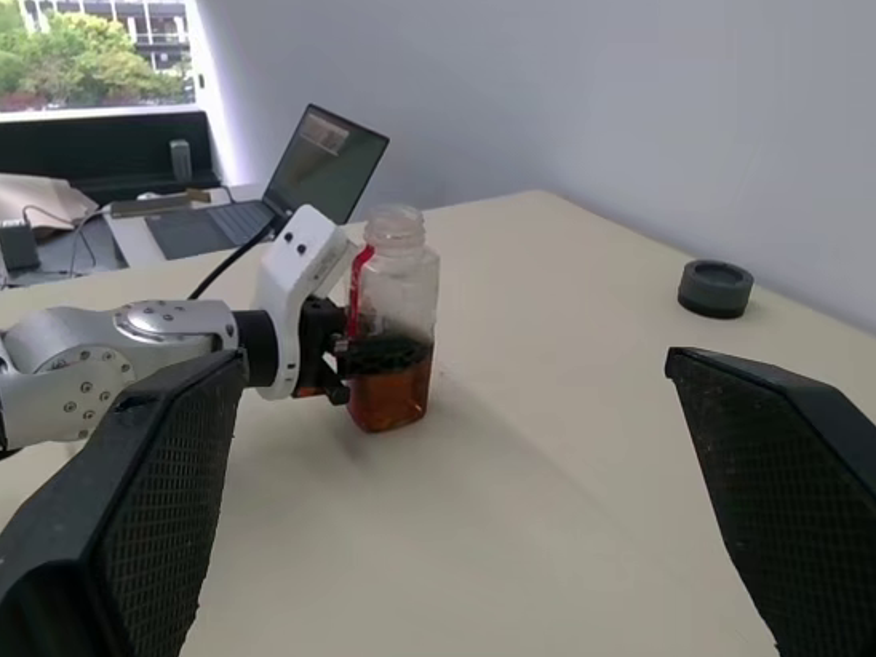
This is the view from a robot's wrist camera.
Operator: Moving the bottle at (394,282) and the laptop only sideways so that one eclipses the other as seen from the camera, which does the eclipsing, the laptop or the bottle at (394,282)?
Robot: The bottle
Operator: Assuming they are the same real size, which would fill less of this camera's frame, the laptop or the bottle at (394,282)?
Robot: The laptop
